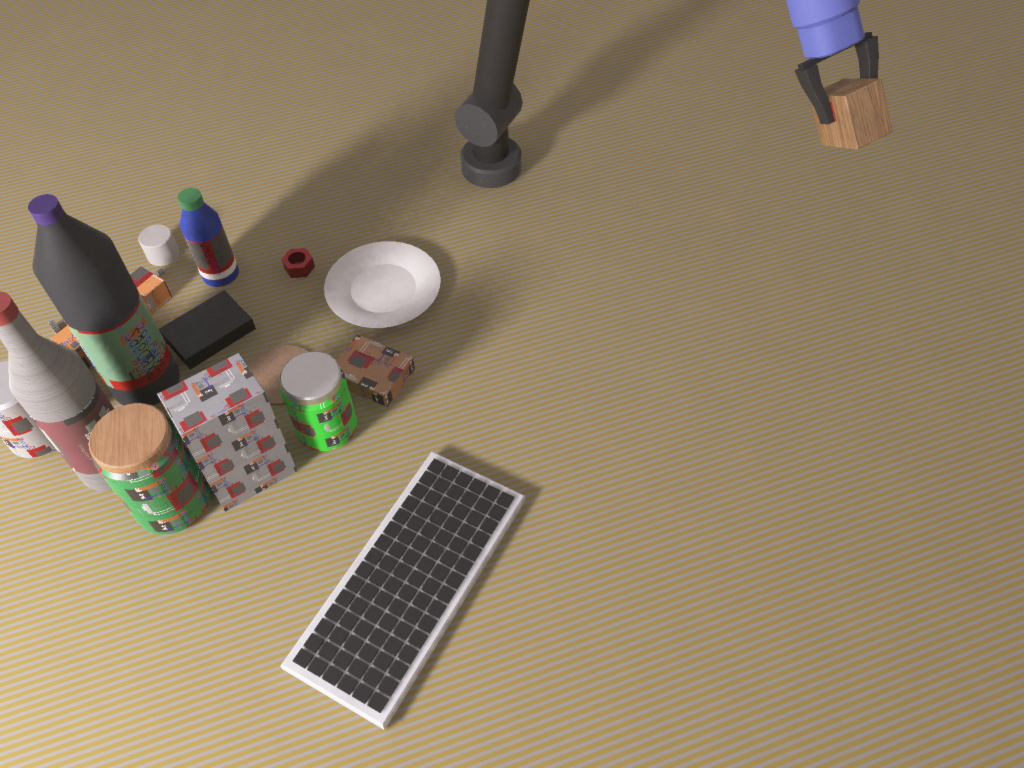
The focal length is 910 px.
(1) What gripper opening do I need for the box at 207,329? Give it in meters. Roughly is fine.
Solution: approximately 0.1m
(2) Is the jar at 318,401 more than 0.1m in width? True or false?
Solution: false
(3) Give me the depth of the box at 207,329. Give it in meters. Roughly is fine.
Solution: approximately 1.2m
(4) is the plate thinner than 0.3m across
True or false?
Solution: true
